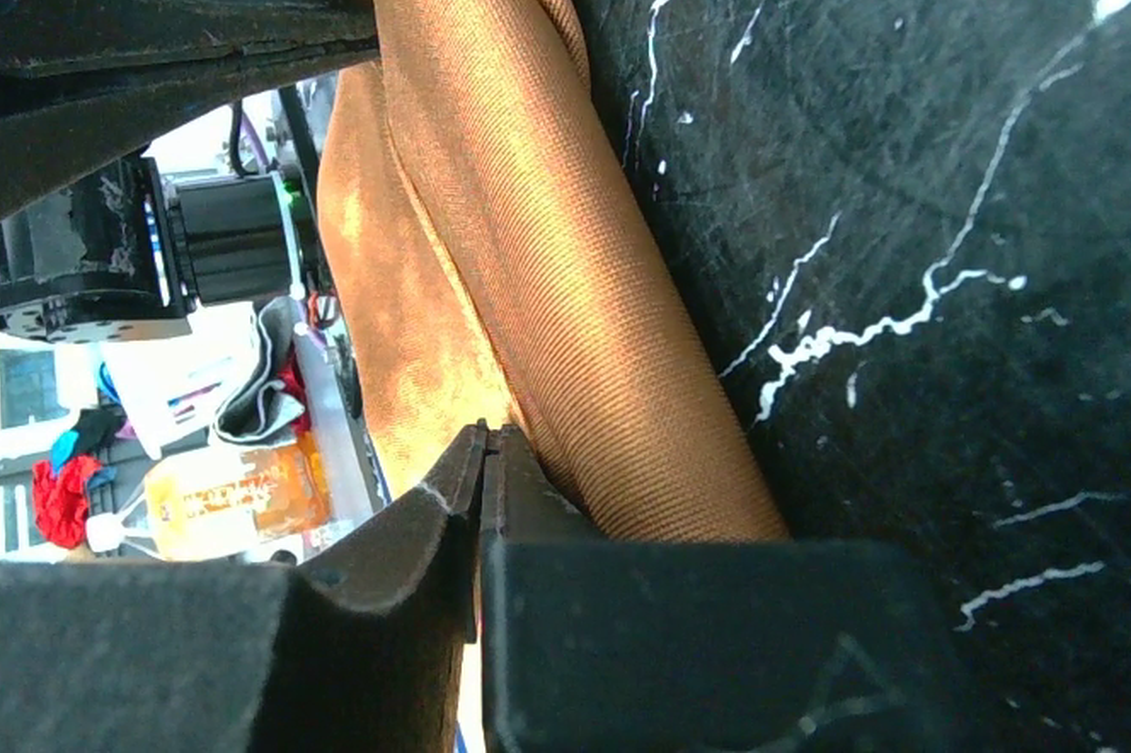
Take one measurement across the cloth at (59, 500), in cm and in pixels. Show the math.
True size ≈ 22.6 cm
Edge pixels: (50, 541), (68, 461)
Size in pixels = √((68 − 50)² + (541 − 461)²) = 82 px
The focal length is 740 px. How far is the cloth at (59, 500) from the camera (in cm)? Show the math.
Depth = focal length × true size ÷ size in pixels = 740 × 22.6 ÷ 82 = 204.0 cm
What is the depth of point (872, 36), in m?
0.06
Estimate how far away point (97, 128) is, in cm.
14.4
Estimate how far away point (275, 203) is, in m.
0.36
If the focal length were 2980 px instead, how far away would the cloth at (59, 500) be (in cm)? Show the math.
Depth = focal length × true size ÷ size in pixels = 2980 × 22.6 ÷ 82 = 821.3 cm
